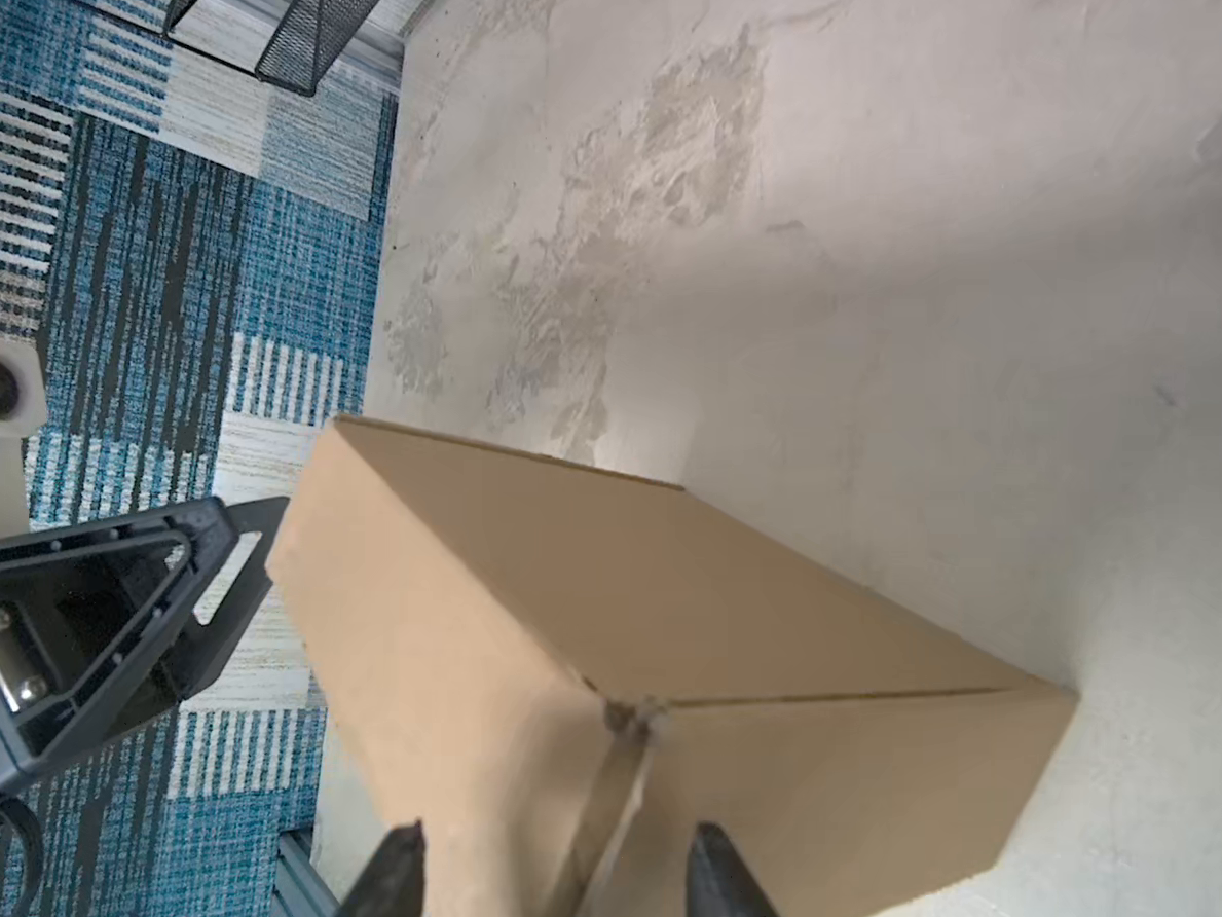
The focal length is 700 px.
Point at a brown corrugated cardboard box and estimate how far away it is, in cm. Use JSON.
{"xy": [594, 670], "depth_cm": 10.1}
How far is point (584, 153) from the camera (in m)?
0.390
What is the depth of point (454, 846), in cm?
10.9
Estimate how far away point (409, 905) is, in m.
0.085
